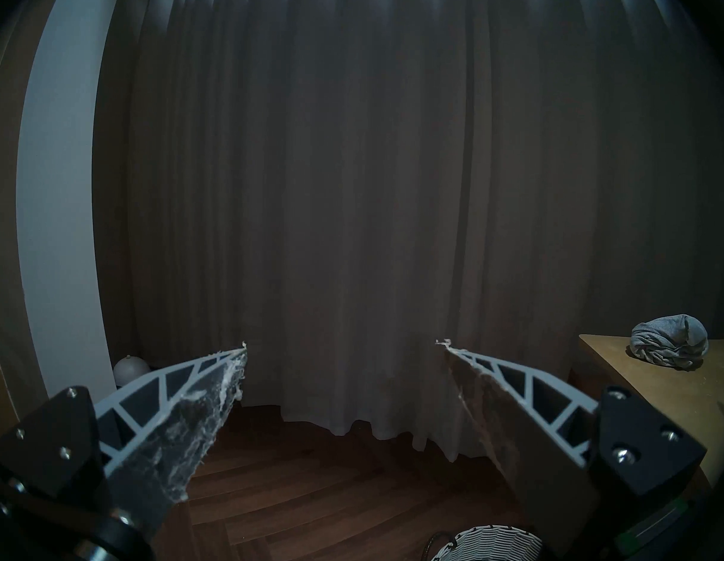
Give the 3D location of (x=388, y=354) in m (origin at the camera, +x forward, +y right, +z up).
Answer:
(1.169, 0.107, -0.297)

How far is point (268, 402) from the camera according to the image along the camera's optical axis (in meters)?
1.384

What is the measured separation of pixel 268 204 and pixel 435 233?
70.3 centimetres

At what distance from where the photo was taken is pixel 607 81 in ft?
2.740

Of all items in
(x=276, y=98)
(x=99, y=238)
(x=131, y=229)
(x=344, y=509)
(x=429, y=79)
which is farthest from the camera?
(x=131, y=229)

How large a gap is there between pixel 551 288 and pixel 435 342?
46.6 centimetres

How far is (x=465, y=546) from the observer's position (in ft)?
1.702

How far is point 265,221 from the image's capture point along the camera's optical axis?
47.91 inches

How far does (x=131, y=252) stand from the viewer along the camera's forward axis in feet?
4.857

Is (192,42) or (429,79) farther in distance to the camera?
(192,42)

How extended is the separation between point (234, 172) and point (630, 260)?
165.2cm

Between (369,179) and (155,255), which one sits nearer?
(369,179)

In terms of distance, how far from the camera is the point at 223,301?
52.58 inches

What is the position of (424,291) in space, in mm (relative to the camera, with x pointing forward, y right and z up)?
(1105, 240, -42)

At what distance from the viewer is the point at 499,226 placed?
989 mm

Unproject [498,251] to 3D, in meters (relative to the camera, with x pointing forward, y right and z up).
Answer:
(1.005, 0.480, 0.101)

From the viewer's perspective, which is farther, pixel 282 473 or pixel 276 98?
pixel 276 98

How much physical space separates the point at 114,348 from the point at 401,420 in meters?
1.634

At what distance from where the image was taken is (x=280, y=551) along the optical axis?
0.720m

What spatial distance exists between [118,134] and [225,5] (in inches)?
35.19

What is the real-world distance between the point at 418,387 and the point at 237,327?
87.3cm

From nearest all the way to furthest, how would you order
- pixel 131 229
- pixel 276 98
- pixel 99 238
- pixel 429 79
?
pixel 429 79 → pixel 276 98 → pixel 99 238 → pixel 131 229

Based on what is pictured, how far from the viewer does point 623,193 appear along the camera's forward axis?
910 millimetres
